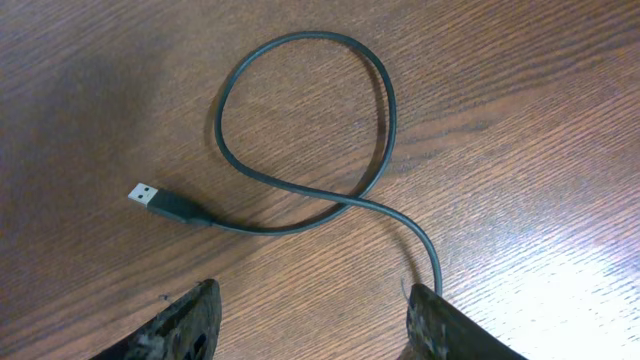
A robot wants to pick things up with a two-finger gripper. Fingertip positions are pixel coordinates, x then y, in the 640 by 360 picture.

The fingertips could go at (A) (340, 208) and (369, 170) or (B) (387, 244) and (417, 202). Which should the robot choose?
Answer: B

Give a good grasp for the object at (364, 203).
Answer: [[381, 239], [410, 199]]

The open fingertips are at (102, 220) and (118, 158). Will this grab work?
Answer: No

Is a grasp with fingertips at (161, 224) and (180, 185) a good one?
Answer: Yes

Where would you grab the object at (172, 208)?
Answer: [[157, 230], [178, 175]]

